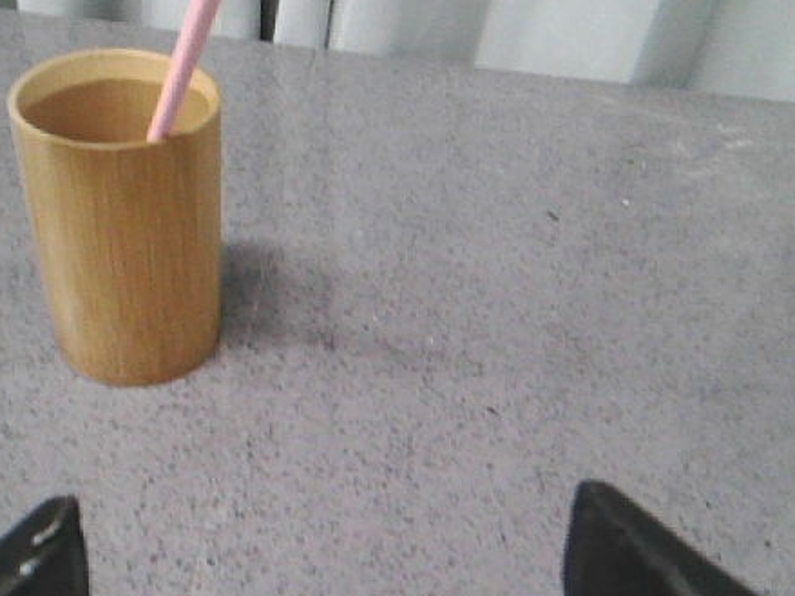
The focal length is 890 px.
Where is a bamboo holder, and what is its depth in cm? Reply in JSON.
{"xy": [125, 207], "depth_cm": 34.2}
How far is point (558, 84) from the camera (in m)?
0.678
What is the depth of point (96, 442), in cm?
38.6
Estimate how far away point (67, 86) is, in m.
0.378
